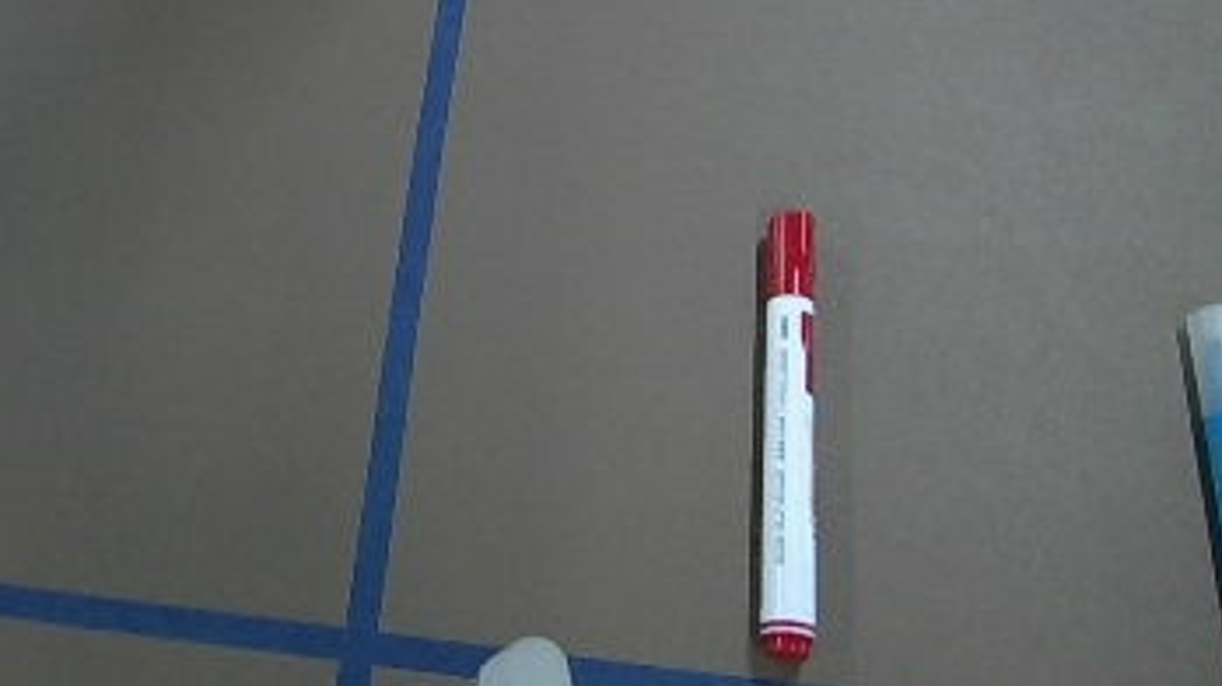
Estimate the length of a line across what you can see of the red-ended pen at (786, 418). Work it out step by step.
True size ≈ 14.5 cm
Opposite edges: (786, 215), (786, 659)
Size in pixels = 659 - 215 = 444 px
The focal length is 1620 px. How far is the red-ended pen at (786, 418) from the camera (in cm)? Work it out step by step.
Depth = focal length * true size / size in pixels = 1620 * 14.5 / 444 = 52.9 cm
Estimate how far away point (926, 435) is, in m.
0.506
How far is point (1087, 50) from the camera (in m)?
0.570
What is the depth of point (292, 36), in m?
0.596
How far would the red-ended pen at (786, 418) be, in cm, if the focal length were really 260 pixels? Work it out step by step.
Depth = focal length * true size / size in pixels = 260 * 14.5 / 444 = 8.5 cm
